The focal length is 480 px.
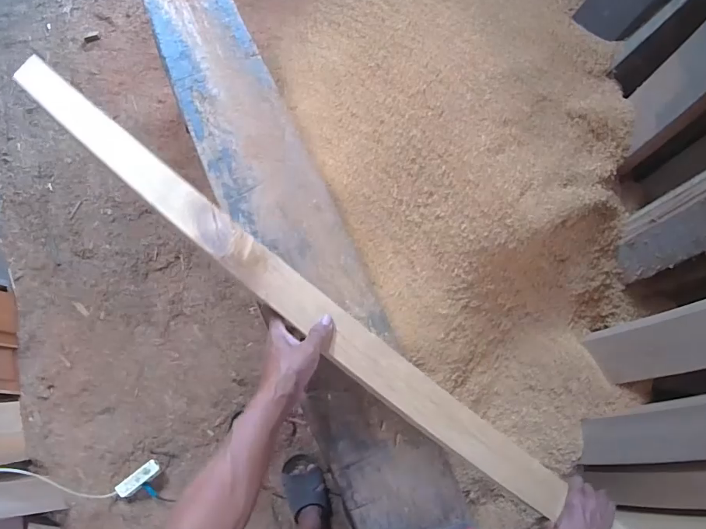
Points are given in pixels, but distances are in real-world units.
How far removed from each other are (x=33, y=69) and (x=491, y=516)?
1.403 metres

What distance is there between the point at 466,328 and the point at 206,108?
2.115 ft

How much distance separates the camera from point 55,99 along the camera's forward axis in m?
0.678

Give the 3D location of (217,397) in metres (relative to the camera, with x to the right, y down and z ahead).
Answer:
(-0.374, 0.378, 1.274)

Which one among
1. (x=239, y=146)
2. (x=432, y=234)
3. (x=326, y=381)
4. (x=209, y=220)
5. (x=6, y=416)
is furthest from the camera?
(x=6, y=416)

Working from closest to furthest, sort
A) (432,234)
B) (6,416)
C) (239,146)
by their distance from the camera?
(239,146), (432,234), (6,416)

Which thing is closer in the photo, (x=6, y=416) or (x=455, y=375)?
(x=455, y=375)

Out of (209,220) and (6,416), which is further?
(6,416)

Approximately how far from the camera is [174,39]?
2.758 feet

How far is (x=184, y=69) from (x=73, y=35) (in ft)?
4.558

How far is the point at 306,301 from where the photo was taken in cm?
64.5

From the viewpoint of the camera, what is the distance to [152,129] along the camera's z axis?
1.525 meters

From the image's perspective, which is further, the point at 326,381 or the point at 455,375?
the point at 455,375

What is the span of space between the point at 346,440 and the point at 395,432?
78 millimetres

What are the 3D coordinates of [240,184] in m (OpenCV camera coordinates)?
(-0.189, -0.135, 0.783)

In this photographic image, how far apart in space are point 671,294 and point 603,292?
0.511ft

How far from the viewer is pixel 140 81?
1.582 m

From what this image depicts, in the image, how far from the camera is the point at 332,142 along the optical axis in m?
1.051

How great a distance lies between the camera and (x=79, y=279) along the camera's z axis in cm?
138.4

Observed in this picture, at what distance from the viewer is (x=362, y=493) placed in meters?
0.693

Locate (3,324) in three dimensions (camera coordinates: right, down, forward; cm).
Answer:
(-112.8, 21.3, 125.3)

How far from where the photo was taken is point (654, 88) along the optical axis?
28.94 inches

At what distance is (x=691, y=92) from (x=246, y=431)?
0.885 metres
